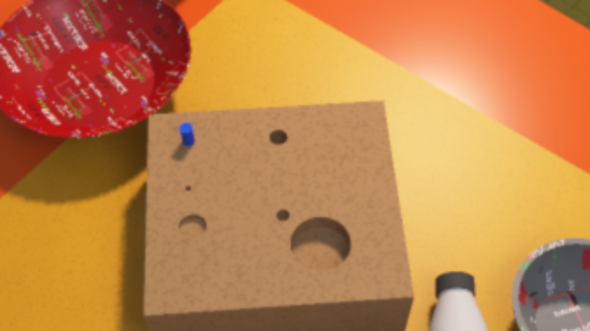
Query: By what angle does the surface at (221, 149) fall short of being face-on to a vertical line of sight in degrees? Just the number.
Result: 0
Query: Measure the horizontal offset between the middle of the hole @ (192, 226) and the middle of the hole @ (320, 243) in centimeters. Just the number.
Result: 9.4
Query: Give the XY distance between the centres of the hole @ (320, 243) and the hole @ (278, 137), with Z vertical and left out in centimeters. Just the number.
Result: 9.9
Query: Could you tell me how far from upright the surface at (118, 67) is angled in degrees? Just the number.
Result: 90
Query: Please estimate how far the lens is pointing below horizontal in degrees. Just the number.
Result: 56
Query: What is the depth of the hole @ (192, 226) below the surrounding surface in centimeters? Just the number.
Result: 0.5
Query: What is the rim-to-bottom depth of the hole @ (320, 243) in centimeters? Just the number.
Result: 1.6
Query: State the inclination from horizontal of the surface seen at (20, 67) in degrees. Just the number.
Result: 44
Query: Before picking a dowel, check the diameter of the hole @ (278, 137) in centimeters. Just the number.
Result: 1.4
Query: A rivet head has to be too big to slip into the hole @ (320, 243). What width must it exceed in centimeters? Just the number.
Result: 4.4
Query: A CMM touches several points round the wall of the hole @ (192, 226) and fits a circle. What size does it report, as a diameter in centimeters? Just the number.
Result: 2.1
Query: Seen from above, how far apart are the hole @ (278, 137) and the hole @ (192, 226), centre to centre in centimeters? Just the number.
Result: 10.1
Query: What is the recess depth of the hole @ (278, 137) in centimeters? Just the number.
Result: 1.7
